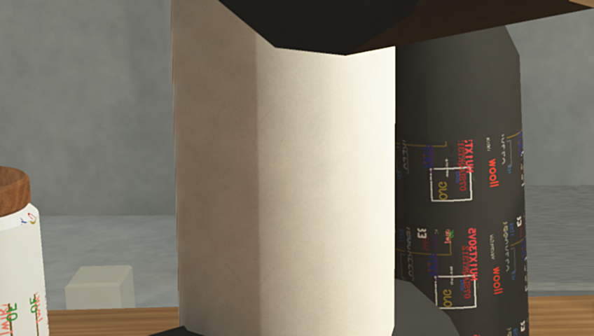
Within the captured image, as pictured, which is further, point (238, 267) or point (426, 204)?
point (426, 204)

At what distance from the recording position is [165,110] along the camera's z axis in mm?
4252

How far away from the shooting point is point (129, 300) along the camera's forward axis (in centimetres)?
265.9

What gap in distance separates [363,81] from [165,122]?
11.686 ft

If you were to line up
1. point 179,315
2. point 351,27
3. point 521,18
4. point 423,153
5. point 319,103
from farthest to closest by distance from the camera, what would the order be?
point 423,153, point 179,315, point 319,103, point 521,18, point 351,27

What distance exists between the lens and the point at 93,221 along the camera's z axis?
4285 mm

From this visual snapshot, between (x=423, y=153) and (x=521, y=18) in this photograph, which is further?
(x=423, y=153)

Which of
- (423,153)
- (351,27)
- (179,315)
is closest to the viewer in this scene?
(351,27)

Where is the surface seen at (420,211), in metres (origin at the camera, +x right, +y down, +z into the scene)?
(0.064, 0.022, 1.057)

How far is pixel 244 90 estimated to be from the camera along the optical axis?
70.0 centimetres

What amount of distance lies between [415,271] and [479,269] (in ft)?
0.109

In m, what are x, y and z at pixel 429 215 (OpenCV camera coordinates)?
(0.068, 0.024, 1.055)

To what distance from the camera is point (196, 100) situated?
714 mm

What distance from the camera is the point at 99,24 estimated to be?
13.917ft

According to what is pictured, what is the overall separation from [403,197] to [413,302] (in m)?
0.286

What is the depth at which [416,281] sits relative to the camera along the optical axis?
3.501 feet

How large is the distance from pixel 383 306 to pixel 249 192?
7.0 cm

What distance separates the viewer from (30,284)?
1.020 metres

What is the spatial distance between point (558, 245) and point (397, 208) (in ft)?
3.396

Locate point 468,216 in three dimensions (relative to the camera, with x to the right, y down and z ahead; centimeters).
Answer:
(8.8, 2.5, 105.3)

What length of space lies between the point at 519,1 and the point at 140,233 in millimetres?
3750

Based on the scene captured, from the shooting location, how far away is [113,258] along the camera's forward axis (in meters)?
3.973
